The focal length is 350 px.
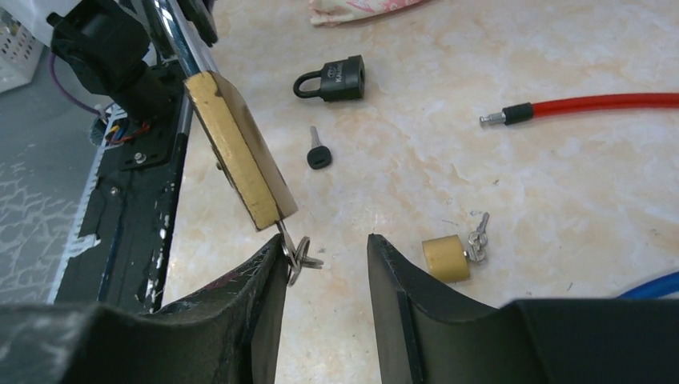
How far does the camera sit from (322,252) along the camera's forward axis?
1.073ft

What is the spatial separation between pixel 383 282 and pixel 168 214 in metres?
0.356

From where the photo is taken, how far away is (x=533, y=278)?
275 mm

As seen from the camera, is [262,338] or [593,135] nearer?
[262,338]

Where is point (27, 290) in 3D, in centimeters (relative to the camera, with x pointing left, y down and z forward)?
(34.0, 10.5, 37.2)

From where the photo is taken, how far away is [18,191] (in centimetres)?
45.9

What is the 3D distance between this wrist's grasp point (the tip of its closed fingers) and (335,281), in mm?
171

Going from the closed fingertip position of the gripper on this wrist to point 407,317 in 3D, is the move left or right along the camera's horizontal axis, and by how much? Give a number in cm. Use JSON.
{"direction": "right", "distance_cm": 1.8}

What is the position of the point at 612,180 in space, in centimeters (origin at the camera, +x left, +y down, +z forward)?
(-23.9, -1.2, 30.0)

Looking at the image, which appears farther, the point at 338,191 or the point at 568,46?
the point at 568,46

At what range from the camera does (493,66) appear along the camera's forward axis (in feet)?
1.295

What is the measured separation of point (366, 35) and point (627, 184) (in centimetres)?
34.6

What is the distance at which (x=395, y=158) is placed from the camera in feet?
1.184

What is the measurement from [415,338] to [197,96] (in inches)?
3.34

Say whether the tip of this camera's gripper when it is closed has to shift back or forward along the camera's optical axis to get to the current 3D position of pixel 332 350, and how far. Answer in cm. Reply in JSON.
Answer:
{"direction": "forward", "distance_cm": 13.3}

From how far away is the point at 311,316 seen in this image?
300mm

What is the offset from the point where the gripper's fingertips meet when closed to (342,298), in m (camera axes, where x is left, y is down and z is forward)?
(-0.006, 0.070, 0.152)

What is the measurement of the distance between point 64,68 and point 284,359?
647mm

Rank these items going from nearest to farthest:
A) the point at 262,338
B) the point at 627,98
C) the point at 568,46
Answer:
1. the point at 262,338
2. the point at 627,98
3. the point at 568,46

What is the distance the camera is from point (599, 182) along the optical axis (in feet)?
0.990

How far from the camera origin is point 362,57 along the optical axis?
1.484 feet

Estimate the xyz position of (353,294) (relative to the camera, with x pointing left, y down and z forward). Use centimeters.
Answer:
(-1.2, 8.7, 30.1)

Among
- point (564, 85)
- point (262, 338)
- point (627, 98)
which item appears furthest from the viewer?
point (564, 85)

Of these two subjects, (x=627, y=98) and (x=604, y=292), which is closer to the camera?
(x=604, y=292)

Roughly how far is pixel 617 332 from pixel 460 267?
0.260 meters

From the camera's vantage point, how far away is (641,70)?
0.348m

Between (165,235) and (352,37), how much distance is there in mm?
350
